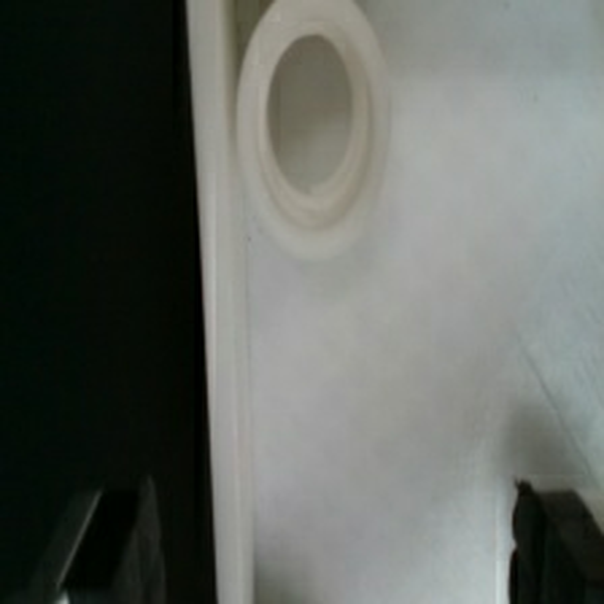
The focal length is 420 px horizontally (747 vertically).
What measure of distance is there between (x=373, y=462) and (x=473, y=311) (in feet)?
0.128

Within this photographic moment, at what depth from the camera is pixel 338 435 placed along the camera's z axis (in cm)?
13.0

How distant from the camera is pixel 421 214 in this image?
11.9 cm

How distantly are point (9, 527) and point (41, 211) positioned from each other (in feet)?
0.207

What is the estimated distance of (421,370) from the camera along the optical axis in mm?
127

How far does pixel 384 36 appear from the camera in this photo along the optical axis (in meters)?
0.110

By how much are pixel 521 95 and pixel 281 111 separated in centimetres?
6.4

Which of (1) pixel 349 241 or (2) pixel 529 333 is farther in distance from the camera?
(2) pixel 529 333

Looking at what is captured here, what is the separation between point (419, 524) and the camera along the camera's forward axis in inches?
5.34

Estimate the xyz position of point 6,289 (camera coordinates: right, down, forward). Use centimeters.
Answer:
(-8.8, -0.1, 12.5)

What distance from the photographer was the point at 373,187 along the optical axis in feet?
0.309

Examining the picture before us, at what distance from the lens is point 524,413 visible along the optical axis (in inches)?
5.07

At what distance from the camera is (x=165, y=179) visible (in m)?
0.119

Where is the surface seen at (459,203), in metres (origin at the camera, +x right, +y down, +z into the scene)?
(0.043, -0.015, 0.118)

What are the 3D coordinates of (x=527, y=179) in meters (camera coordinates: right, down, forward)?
(0.060, -0.018, 0.117)

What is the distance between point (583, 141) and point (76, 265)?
14.3cm

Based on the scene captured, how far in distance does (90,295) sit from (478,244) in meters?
0.112

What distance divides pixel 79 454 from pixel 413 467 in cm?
10.5

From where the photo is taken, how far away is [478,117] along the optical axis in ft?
0.375
